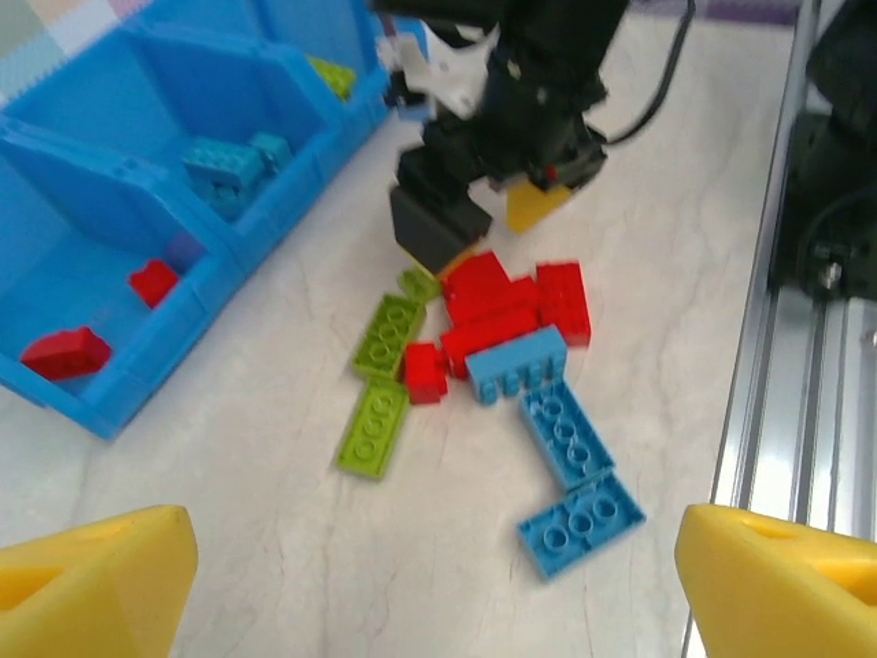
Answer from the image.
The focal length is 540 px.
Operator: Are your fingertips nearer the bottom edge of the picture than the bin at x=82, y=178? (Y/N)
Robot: Y.
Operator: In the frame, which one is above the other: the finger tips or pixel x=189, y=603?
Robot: The finger tips.
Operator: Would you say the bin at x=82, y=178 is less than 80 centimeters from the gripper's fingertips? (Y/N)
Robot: Y.
